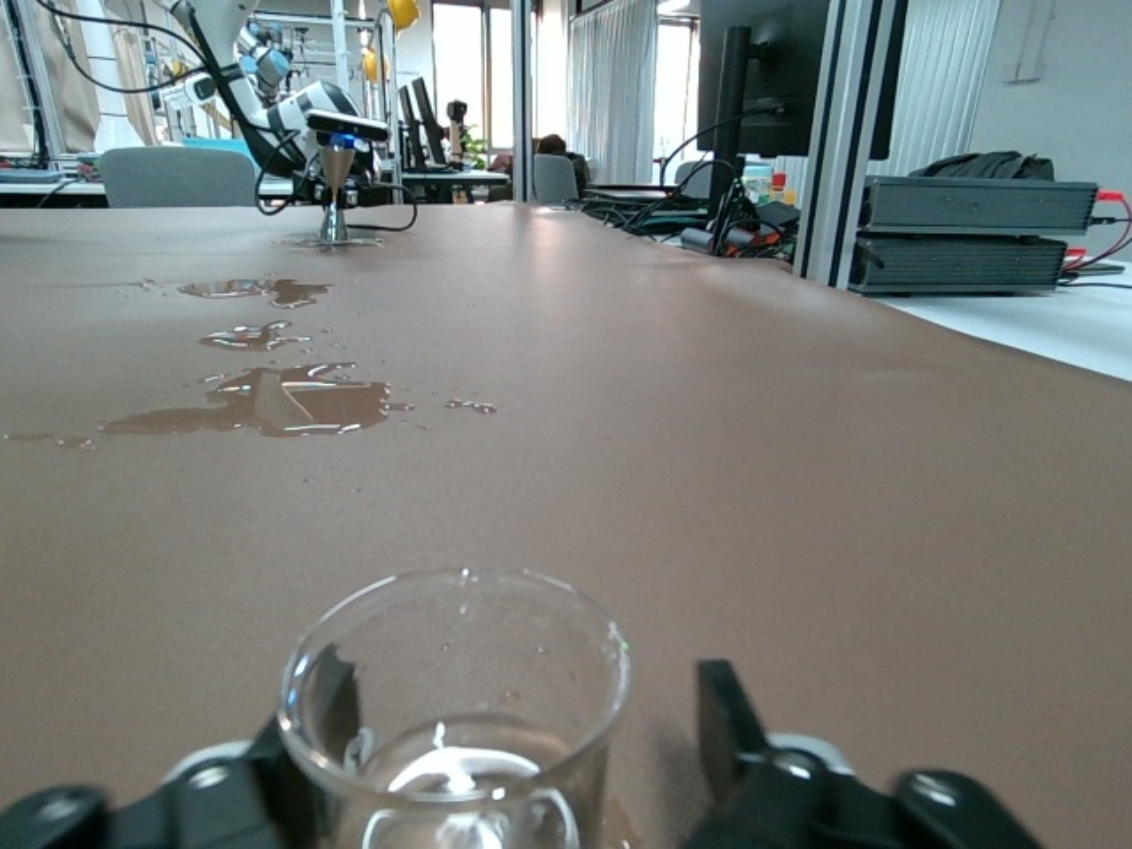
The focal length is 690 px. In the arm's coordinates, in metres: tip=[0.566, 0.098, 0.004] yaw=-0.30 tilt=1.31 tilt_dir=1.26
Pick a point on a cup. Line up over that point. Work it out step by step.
Cup: pixel (453, 699)
Where the gripper would land: (524, 728)
Offset right in the picture ≈ -0.018 m
Offset up in the picture ≈ 0.005 m
Picture right, in the arm's axes = (cos(yaw), sin(yaw)) = (cos(-0.30), sin(-0.30)) = (0.955, -0.296)
Picture up, in the arm's axes = (-sin(yaw), cos(yaw)) = (0.296, 0.955)
Move = offset right × picture right + offset up × picture up = -0.018 × (0.955, -0.296) + 0.005 × (0.296, 0.955) = (-0.016, 0.010) m
Goal = tip + move = (0.566, 0.098) + (-0.016, 0.010) = (0.550, 0.108) m
Length of the move = √((-0.016)² + 0.010²) = 0.019 m
Lined up to begin with (within 0.02 m)? 0.019 < 0.02, so yes
